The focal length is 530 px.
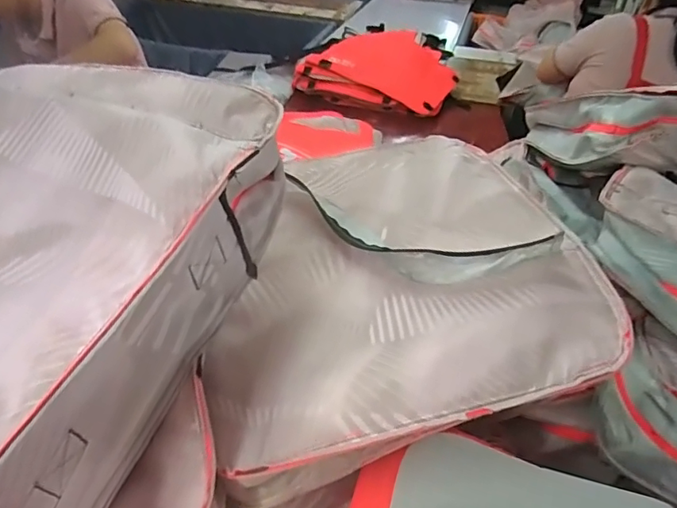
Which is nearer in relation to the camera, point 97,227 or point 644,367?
point 97,227

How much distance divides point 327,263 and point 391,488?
0.769 feet

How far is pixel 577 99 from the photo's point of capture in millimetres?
809

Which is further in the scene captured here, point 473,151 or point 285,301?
point 473,151

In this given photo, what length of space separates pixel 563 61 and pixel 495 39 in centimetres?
95.3

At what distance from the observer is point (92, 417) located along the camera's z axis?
1.142ft

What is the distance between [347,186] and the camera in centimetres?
66.8

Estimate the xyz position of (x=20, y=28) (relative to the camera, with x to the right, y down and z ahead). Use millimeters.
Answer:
(-785, -557, 1304)

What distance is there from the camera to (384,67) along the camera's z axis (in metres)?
1.76

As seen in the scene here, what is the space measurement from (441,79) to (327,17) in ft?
3.67

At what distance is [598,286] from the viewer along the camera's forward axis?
1.503 ft

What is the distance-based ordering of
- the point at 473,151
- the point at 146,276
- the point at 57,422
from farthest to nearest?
the point at 473,151, the point at 146,276, the point at 57,422

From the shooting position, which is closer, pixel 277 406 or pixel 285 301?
pixel 277 406

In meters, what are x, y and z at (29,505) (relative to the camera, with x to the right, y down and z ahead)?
(-0.181, 0.147, 0.310)

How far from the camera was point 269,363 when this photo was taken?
0.49m

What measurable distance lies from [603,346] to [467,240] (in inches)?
7.02

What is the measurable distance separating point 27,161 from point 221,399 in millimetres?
258

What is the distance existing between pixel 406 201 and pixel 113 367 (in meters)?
0.39

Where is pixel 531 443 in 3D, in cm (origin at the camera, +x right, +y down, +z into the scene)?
(23.0, 22.6, 63.1)

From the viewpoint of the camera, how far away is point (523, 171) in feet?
3.06

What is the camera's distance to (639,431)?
56.7 centimetres

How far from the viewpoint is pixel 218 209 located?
40.9 centimetres

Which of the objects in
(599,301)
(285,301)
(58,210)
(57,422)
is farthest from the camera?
(285,301)
